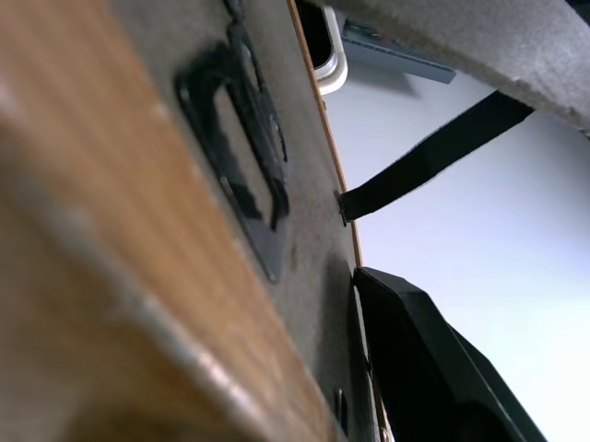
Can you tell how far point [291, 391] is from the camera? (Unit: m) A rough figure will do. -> 0.06 metres.
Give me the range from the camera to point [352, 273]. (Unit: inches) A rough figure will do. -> 5 inches.
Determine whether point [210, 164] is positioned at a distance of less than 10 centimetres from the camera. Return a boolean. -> True
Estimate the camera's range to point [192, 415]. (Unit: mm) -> 44 millimetres.
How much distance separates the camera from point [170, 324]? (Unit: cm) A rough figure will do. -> 4 centimetres.
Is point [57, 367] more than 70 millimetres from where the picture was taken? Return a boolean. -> False
